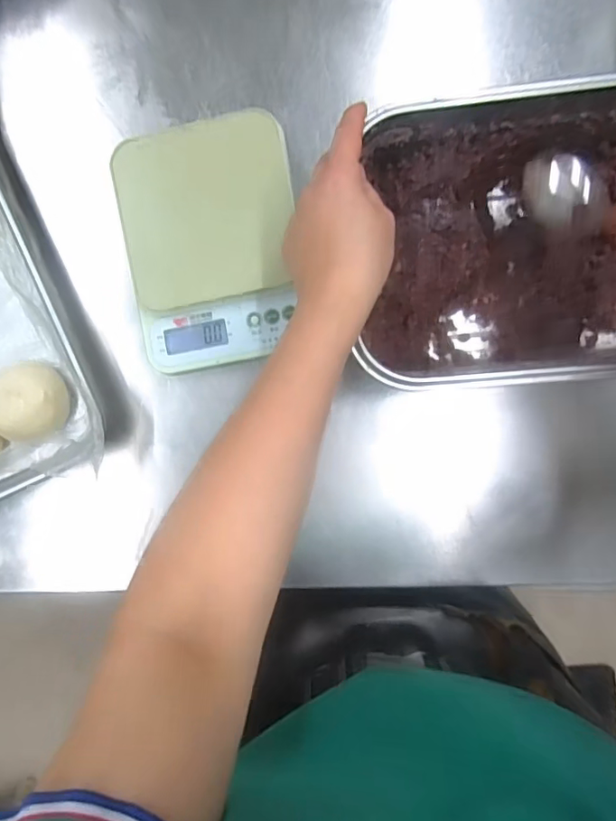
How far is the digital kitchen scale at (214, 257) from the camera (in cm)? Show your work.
Edges: (190, 123), (239, 362)
Actual size ≈ 20.7 cm
Apparent size = sqrt((239 - 190)^2 + (362 - 123)^2) = 244 px
Focal length ≈ 530 px
Depth = focal length * actual size / apparent size = 530 * 20.7 / 244 = 45.0 cm
